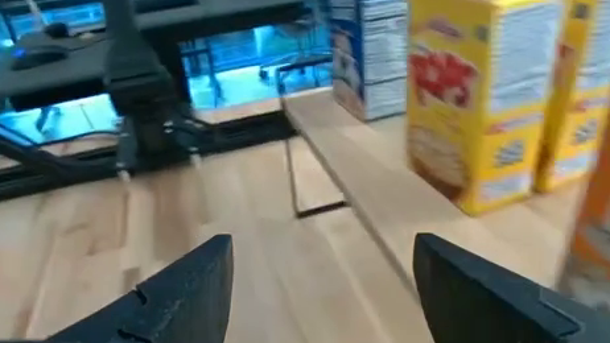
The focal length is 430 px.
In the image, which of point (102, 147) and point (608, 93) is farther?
point (102, 147)

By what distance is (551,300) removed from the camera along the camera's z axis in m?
0.070

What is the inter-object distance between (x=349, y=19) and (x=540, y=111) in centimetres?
17.0

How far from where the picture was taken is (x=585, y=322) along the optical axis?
6.3cm

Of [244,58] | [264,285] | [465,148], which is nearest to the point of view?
[465,148]

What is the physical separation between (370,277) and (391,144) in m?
0.149

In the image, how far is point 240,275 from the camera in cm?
43.7

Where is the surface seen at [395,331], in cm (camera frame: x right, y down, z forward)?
(7.6, 13.6, 36.3)

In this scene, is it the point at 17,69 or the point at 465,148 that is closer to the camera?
the point at 465,148

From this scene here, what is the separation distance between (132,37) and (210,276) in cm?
57.6

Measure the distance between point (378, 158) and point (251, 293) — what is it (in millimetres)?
191

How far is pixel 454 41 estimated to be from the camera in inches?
8.81

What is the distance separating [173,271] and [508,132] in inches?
8.06

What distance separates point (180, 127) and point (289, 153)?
176 mm

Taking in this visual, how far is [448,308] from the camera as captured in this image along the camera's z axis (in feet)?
0.289

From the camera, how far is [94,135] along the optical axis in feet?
2.496

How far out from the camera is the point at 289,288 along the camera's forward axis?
415 mm

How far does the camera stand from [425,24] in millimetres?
243

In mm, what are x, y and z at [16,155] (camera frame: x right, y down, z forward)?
(-407, -23, 582)

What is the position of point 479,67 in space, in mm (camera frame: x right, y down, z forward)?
(85, -50, 212)

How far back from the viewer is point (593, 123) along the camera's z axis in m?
0.253

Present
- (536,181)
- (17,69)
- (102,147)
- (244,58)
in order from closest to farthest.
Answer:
(536,181)
(102,147)
(17,69)
(244,58)
